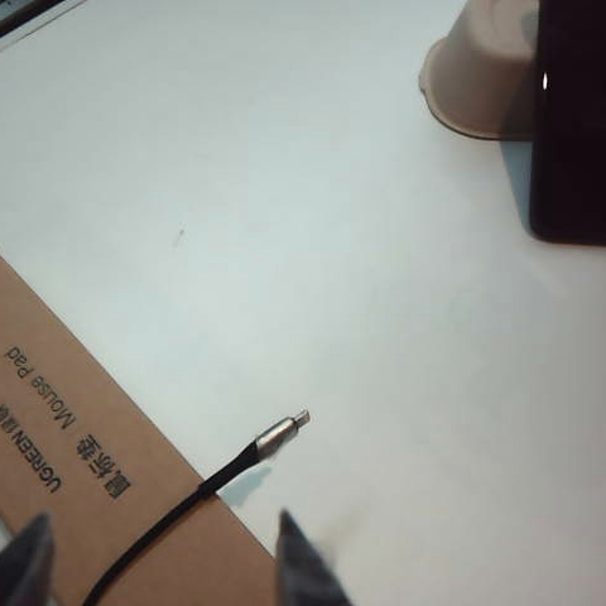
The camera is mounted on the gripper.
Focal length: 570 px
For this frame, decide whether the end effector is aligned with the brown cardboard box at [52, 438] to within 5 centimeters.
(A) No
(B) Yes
A
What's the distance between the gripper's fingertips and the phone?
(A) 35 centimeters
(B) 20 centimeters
A
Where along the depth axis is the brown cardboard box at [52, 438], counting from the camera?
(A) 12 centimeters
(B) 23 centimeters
B
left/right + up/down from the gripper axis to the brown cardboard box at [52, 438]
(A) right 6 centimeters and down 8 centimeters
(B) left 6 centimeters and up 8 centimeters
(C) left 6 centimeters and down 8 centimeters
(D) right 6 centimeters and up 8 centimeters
C
